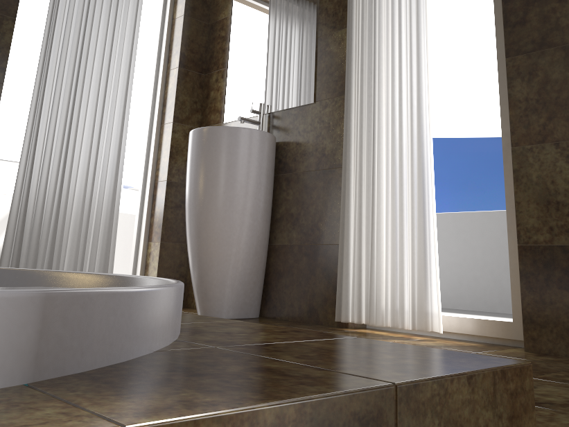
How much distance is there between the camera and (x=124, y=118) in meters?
3.37

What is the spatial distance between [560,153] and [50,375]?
193 centimetres

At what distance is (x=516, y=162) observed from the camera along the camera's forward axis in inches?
87.9

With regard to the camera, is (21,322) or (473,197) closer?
(21,322)

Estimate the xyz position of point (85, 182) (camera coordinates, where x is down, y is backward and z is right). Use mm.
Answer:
(-167, -3220, -1050)

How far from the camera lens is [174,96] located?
3673mm

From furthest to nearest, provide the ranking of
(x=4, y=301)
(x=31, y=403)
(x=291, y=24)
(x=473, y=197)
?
(x=473, y=197)
(x=291, y=24)
(x=4, y=301)
(x=31, y=403)

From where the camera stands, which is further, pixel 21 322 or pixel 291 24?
pixel 291 24

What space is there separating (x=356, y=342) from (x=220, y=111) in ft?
8.92

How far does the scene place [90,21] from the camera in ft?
10.6

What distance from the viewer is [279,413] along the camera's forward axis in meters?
0.60

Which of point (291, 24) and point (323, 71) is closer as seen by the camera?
point (323, 71)

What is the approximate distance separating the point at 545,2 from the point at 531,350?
1.26m

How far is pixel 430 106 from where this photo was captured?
2497 mm

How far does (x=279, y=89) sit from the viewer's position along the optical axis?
128 inches

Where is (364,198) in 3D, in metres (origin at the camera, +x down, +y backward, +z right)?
(-0.07, -2.72, 0.36)

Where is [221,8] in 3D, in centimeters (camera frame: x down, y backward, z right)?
(-133, -377, -42)

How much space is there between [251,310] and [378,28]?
1.50m

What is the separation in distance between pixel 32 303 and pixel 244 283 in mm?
2381

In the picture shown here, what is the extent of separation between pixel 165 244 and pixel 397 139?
163 cm

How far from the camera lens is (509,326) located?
2.34 m

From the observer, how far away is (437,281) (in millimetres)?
2427

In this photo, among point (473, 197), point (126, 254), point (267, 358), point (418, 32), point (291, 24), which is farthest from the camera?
point (473, 197)
